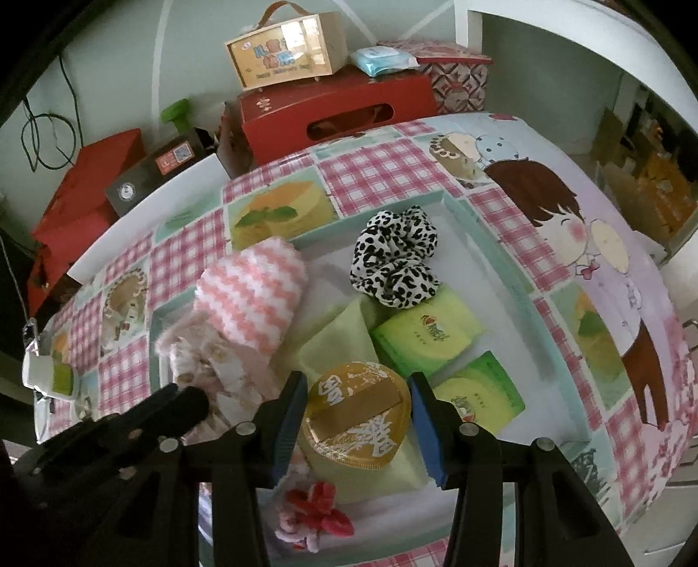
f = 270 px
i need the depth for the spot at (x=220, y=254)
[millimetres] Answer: Relative to the camera, the spot at (x=220, y=254) sits at a depth of 252 mm.
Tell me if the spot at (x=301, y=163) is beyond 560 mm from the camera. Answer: Nope
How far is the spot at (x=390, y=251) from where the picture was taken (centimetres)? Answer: Looking through the camera, the spot at (x=390, y=251) is about 17.9 cm away.
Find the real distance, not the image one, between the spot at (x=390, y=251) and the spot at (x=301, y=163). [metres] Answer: The segment joining the spot at (x=390, y=251) and the spot at (x=301, y=163) has a length of 0.199 m.
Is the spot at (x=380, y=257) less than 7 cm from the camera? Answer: Nope
